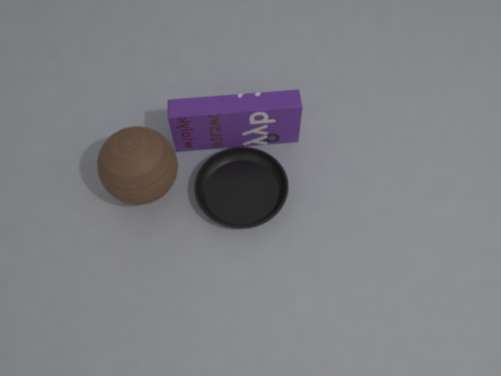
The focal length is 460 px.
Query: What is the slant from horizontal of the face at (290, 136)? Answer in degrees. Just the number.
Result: 90
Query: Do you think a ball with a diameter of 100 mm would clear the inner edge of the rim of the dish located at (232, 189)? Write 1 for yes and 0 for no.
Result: 0
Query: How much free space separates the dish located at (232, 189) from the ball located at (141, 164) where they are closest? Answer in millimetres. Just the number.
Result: 11
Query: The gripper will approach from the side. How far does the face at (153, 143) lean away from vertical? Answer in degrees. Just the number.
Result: 55
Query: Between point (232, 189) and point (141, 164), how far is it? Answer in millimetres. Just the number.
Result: 57
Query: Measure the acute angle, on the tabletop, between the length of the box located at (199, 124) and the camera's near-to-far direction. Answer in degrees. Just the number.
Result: 87
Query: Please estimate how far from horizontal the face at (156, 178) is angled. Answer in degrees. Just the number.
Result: 65
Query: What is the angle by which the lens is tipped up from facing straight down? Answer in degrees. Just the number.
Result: 31
